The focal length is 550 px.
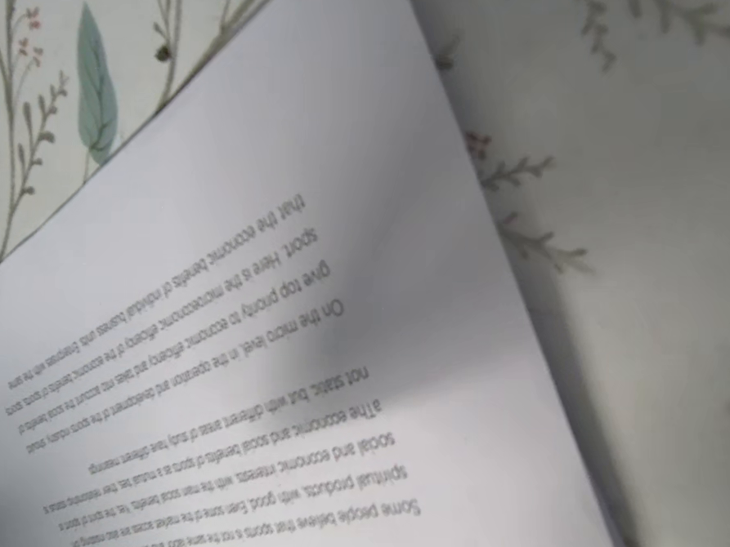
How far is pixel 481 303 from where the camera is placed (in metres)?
0.095

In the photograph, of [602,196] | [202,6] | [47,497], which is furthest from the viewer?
[47,497]

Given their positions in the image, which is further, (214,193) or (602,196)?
(214,193)

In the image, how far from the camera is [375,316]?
0.351 ft

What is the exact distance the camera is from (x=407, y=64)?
0.318 ft

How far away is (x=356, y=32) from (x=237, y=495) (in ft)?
0.331

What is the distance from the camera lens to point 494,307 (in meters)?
0.094

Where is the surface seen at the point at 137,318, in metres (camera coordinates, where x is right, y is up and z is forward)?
(-0.056, -0.012, 0.145)

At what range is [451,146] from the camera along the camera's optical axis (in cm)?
9.4

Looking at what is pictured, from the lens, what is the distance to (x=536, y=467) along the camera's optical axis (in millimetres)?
93

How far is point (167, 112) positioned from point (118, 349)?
6.0 cm

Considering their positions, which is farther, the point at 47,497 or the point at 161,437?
the point at 47,497

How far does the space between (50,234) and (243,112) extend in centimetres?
7.6

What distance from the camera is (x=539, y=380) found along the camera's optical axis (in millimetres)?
91

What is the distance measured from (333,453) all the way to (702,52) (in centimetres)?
9.4

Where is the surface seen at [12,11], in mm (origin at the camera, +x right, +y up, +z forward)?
(-84, 59, 152)

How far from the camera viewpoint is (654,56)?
76 millimetres

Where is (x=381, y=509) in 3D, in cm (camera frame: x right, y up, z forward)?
(0.4, -4.7, 11.2)

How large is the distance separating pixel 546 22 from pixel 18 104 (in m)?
0.136

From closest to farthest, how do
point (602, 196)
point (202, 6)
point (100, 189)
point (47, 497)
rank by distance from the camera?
point (602, 196), point (202, 6), point (100, 189), point (47, 497)

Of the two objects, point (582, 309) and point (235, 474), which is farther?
point (235, 474)

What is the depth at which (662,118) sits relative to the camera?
0.252 feet
